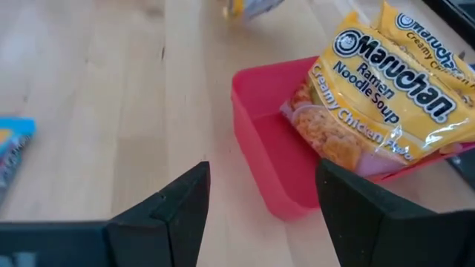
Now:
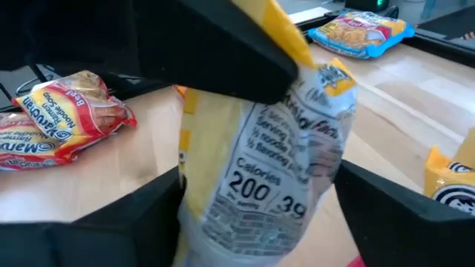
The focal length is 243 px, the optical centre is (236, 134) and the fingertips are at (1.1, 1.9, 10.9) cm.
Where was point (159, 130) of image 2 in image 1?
out of view
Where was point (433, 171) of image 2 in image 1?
[345, 22]
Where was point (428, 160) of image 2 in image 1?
[346, 18]
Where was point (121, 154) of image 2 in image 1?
out of view
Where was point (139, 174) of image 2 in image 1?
[147, 10]
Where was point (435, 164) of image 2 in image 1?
[348, 19]
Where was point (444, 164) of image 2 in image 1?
[353, 19]
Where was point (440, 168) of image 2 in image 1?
[349, 22]
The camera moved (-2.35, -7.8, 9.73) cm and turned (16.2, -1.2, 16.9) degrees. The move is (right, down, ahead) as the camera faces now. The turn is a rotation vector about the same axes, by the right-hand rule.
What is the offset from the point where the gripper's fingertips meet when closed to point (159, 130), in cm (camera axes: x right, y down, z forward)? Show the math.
In image 1: out of view, so can't triangulate
Estimated depth ≈ 34.4 cm
Right of the camera = (x - centre x) × depth / focal length = (159 - 236) × 34.4 / 243 = -10.9 cm
Down from the camera = (y - centre y) × depth / focal length = (130 - 134) × 34.4 / 243 = -0.6 cm
From the fingertips = (right, down, depth) - fingertips = (-10.9, -0.6, 34.4) - (1.1, 1.9, 10.9) = (-12.0, -2.5, 23.5) cm
If I closed now, would that point be between the fingertips? no
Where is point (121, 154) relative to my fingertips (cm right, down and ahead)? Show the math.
In image 1: out of view, so can't triangulate
Estimated depth ≈ 31.7 cm
Right of the camera = (x - centre x) × depth / focal length = (121 - 236) × 31.7 / 243 = -15.0 cm
Down from the camera = (y - centre y) × depth / focal length = (154 - 134) × 31.7 / 243 = 2.6 cm
From the fingertips = (right, down, depth) - fingertips = (-15.0, 2.6, 31.7) - (1.1, 1.9, 10.9) = (-16.1, 0.7, 20.8) cm
If I closed now, would that point be between the fingertips? no
